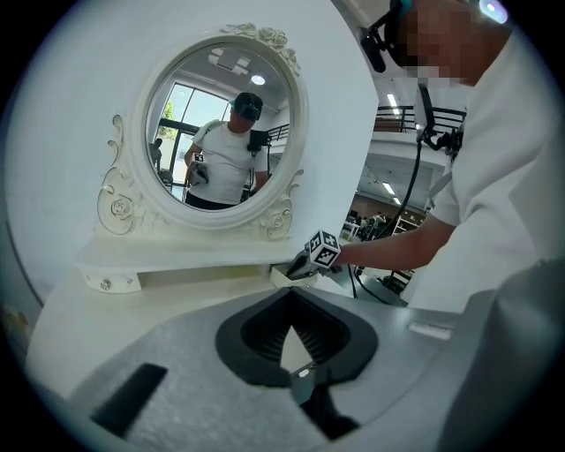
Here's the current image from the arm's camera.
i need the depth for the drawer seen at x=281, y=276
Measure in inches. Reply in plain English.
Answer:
The estimated depth of the drawer seen at x=281, y=276 from the camera is 17.0 inches.
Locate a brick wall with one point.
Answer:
I don't see any brick wall in this image.
